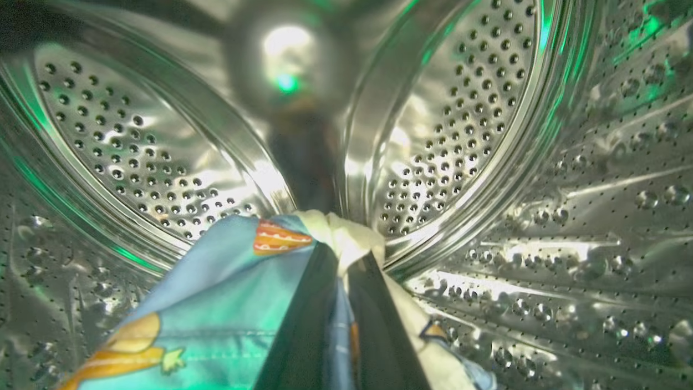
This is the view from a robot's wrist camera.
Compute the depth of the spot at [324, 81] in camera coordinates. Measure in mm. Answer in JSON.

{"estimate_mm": 244}

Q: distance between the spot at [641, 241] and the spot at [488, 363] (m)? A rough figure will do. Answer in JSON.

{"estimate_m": 0.14}

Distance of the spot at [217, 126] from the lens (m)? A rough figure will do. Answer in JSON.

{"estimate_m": 0.26}

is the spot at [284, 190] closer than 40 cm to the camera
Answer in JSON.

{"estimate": true}

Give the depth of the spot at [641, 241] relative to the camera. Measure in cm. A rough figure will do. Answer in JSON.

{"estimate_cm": 17}

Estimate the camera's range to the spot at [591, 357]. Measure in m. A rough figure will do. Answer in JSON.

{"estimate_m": 0.17}

